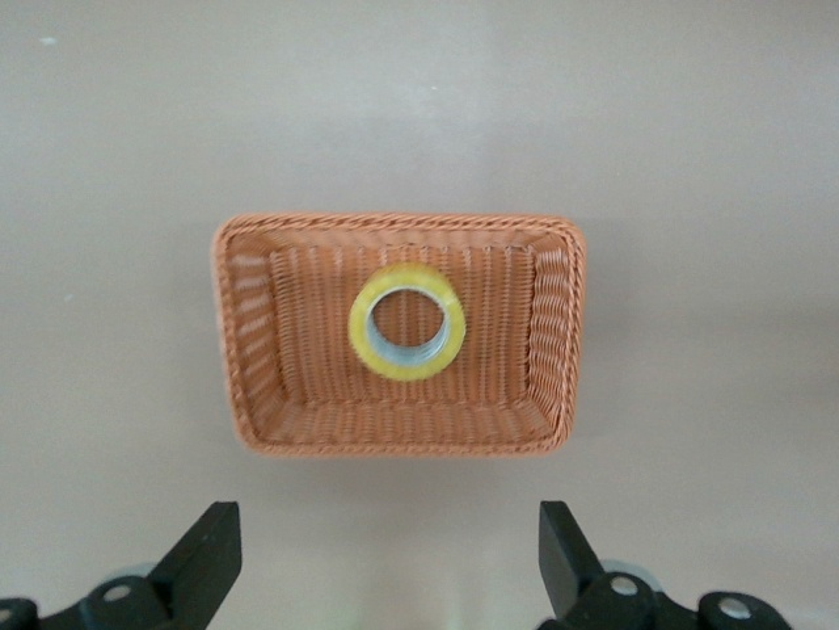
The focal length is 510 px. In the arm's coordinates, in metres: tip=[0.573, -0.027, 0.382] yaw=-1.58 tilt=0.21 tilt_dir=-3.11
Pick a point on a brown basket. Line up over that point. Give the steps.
Brown basket: at (292, 272)
Spot straight below the gripper: (408, 279)
Offset right in the picture: about -0.120 m
Offset up in the picture: about 0.002 m
Picture right, in the arm's axes = (cos(yaw), sin(yaw)) = (cos(-1.58), sin(-1.58)) = (-0.009, -1.000)
Picture up, in the arm's axes = (-sin(yaw), cos(yaw)) = (1.000, -0.009)
Move = offset right * picture right + offset up * picture up = -0.120 * (-0.009, -1.000) + 0.002 * (1.000, -0.009) = (0.003, 0.120) m
New position = tip + move = (0.573, -0.027) + (0.003, 0.120) = (0.576, 0.093) m
Distance to move = sqrt(0.003^2 + 0.120^2) = 0.120 m
Already lined up (within 0.02 m)? 0.120 >= 0.02, so no
